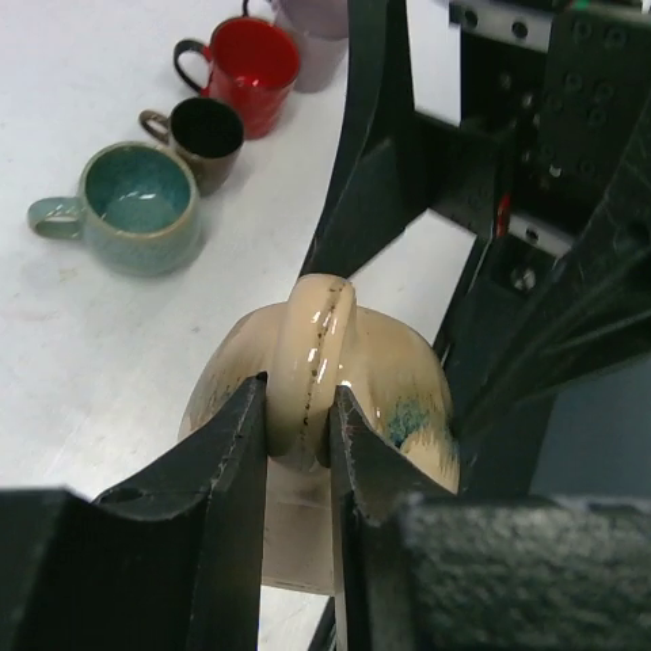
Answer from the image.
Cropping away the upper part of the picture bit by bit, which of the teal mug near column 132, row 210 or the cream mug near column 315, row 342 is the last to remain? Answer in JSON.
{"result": "the cream mug"}
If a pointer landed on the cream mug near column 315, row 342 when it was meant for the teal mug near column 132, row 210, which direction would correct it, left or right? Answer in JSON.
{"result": "left"}
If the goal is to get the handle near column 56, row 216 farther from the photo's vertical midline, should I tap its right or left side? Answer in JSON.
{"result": "right"}
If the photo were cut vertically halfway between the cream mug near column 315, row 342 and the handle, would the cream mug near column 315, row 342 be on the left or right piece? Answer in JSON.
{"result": "right"}
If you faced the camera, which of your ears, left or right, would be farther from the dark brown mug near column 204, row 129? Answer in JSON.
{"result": "left"}
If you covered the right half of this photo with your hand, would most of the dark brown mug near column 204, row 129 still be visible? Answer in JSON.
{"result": "yes"}
